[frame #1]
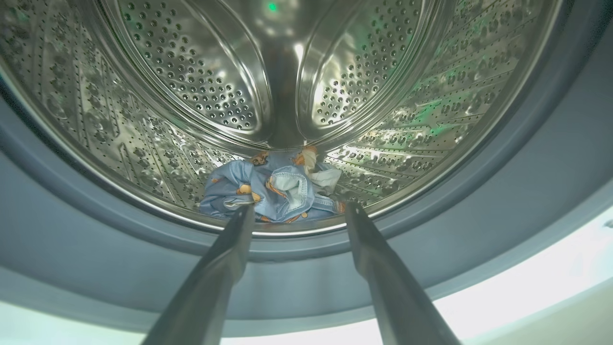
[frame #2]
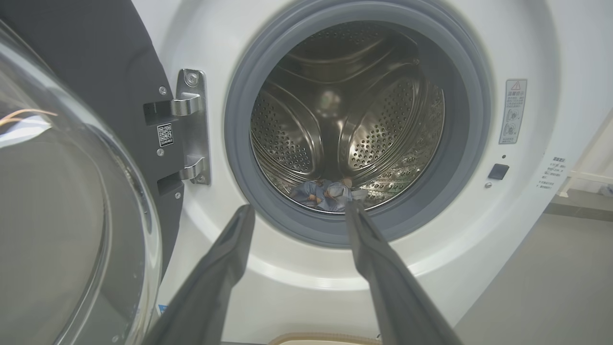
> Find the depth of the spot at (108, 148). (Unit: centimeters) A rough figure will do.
about 11 cm
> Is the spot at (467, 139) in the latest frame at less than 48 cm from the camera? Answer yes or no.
yes
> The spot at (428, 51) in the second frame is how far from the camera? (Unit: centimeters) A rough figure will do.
about 27 cm
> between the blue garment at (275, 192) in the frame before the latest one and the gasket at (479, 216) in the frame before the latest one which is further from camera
the blue garment
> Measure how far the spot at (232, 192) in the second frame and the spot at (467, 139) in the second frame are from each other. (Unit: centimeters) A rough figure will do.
about 32 cm
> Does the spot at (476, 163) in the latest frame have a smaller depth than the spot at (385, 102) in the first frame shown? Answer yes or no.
yes
